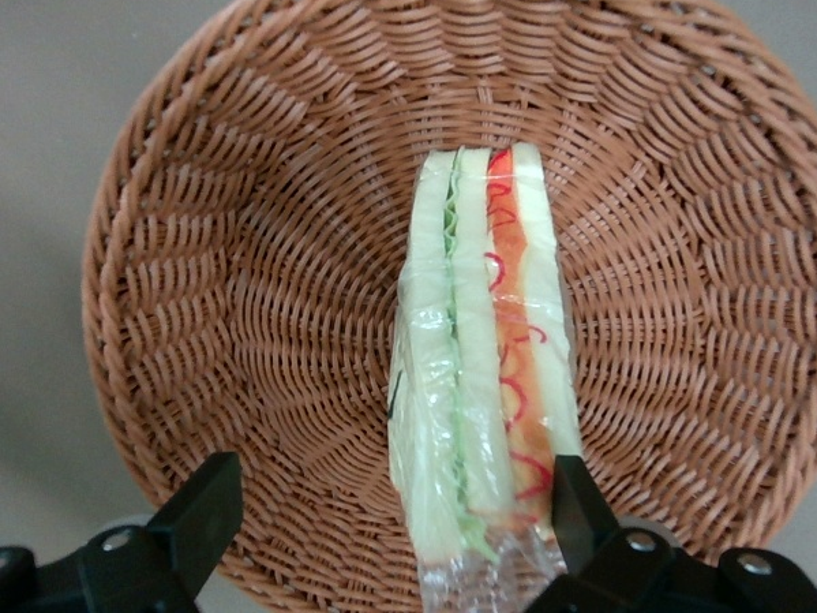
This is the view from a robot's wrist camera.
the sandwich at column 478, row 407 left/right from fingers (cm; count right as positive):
2
